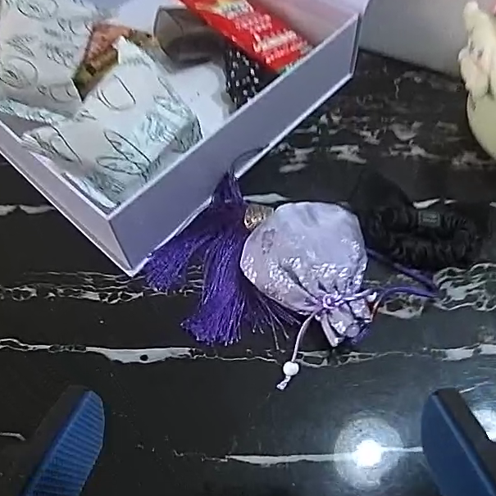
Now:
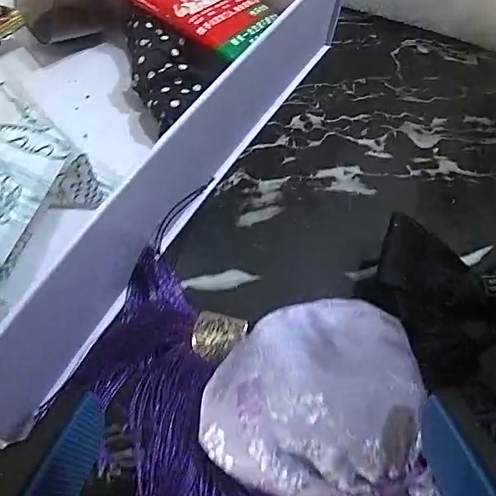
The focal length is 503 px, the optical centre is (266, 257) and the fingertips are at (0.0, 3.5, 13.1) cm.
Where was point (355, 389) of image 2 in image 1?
[323, 238]
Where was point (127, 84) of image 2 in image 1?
[223, 88]
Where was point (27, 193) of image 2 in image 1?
[169, 130]
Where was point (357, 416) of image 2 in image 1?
[322, 255]
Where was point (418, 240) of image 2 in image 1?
[382, 185]
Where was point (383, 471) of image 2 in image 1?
[334, 284]
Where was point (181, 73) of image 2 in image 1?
[255, 84]
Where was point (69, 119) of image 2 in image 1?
[189, 102]
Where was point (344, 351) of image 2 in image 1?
[320, 221]
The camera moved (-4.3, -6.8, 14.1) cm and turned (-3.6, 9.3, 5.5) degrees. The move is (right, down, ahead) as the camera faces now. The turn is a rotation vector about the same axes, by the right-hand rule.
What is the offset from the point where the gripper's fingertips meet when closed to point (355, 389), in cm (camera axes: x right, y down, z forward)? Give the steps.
Match in image 1: (323, 238)
Lens distortion: small
Corrected for the turn = (323, 238) rotated by (3.6, -9.3, -5.5) degrees = (238, 205)
Disparity in y = 205 − 389 = -184 px
Pixels from centre = 205 − 257 = -52 px
Depth = (focal length × move down − pixels from centre × move ahead) / disparity = (503 × (-6.8) − (-52) × 14.1) / (-184) = (-3420.4 − (-733.2)) / (-184) = -2687.2 / (-184) = 14.6 cm
Right of the camera ≈ 2.7 cm
Down from the camera ≈ 4.0 cm
Offset = (right, down, depth) − fingertips = (2.7, 4.0, 14.6) − (0.0, 3.5, 13.1) = (2.7, 0.5, 1.5) cm
Between the fingers? maybe
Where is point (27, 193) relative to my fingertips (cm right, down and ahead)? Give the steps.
Match in image 1: (169, 130)
Lens distortion: noticeable, but triangulation still works here
Corrected for the turn = (169, 130) rotated by (3.6, -9.3, -5.5) degrees = (64, 103)
Disparity in y = 103 − 193 = -90 px
Pixels from centre = 103 − 257 = -154 px
Depth = (focal length × move down − pixels from centre × move ahead) / disparity = (503 × (-6.8) − (-154) × 14.1) / (-90) = (-3420.4 − (-2171.4)) / (-90) = -1249 / (-90) = 13.9 cm
Right of the camera ≈ -7.2 cm
Down from the camera ≈ -1.9 cm
Offset = (right, down, depth) − fingertips = (-7.2, -1.9, 13.9) − (0.0, 3.5, 13.1) = (-7.2, -5.4, 0.8) cm
Between the fingers? no
